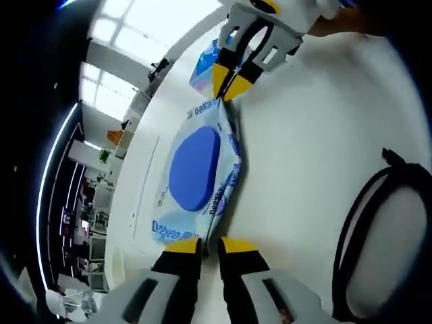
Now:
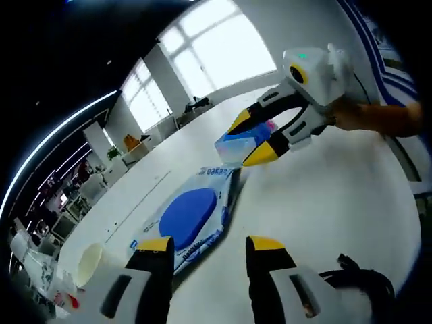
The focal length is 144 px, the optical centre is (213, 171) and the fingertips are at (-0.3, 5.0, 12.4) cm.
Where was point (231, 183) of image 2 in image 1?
[226, 109]
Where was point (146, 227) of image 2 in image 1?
[158, 200]
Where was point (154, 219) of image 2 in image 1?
[163, 188]
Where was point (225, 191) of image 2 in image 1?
[223, 119]
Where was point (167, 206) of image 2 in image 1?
[170, 167]
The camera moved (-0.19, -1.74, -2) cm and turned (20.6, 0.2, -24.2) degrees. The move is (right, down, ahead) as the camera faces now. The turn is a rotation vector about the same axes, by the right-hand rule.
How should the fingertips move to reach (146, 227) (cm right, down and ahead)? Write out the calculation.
Match in image 1: (158, 200)
Lens distortion: too large to triangulate
Depth by eye: about 23.5 cm
Right of the camera: about -12.8 cm
Down from the camera: about 10.5 cm
Offset = (right, down, depth) - fingertips = (-12.8, 10.5, 23.5) - (-0.3, 5.0, 12.4) = (-12.5, 5.5, 11.1) cm
Would the fingertips close on that exact spot? no
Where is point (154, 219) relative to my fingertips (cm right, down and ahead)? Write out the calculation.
Match in image 1: (163, 188)
Lens distortion: too large to triangulate
Depth by eye: about 24.2 cm
Right of the camera: about -11.0 cm
Down from the camera: about 9.0 cm
Offset = (right, down, depth) - fingertips = (-11.0, 9.0, 24.2) - (-0.3, 5.0, 12.4) = (-10.7, 4.0, 11.8) cm
Would the fingertips close on that exact spot? no
